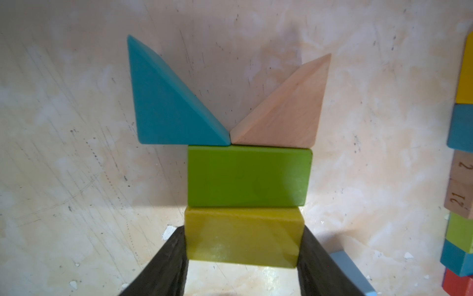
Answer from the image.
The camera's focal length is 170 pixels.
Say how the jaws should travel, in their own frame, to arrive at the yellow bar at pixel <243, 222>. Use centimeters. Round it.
0 centimeters to the right, 2 centimeters up and 1 centimeter back
